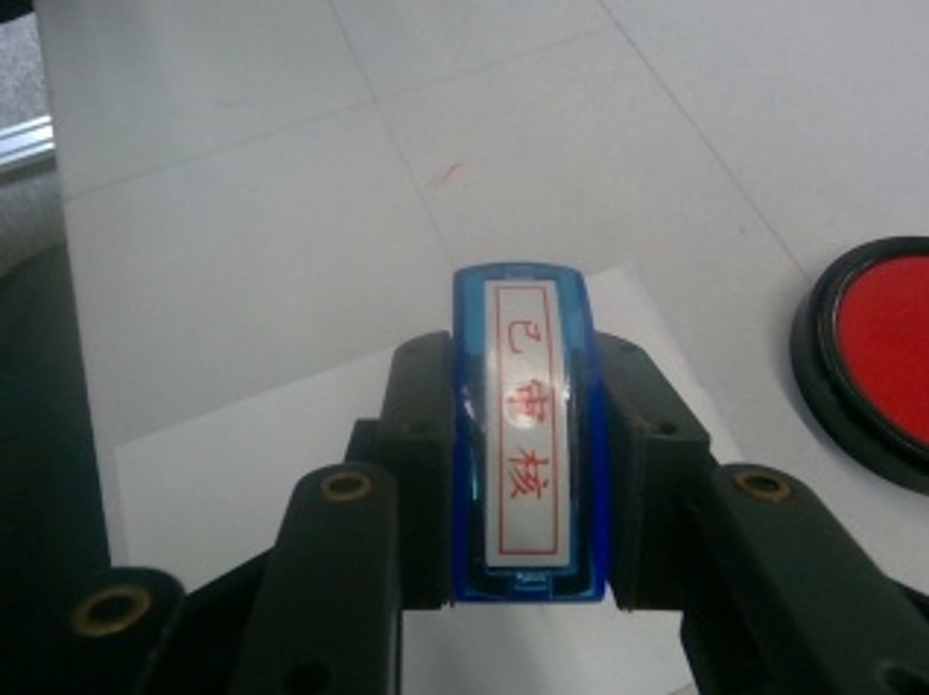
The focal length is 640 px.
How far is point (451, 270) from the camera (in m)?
0.187
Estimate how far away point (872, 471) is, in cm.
15.6
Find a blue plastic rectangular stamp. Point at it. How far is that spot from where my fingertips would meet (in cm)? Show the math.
Where the fingertips would meet: at (507, 386), depth ≈ 11.2 cm
Blue plastic rectangular stamp: at (530, 439), depth ≈ 8.1 cm
Ahead = object depth - fingertip depth = 8.1 - 11.2 = -3.1 cm
Right of the fingertips ≈ 0.0 cm
Down from the fingertips ≈ 0.5 cm
Total distance = sqrt(ahead^2 + right^2 + down^2) = sqrt((-3.1)^2 + 0.0^2 + 0.5^2) = 3.1 cm
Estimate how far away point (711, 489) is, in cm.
7.0
